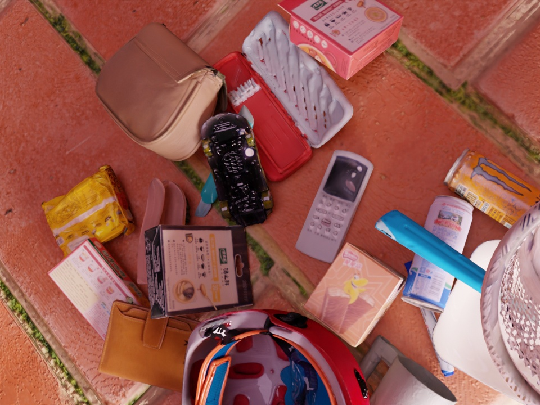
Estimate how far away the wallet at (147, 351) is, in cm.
69.0
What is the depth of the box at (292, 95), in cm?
71.4
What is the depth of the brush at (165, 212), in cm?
70.9
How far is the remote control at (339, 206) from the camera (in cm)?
68.7
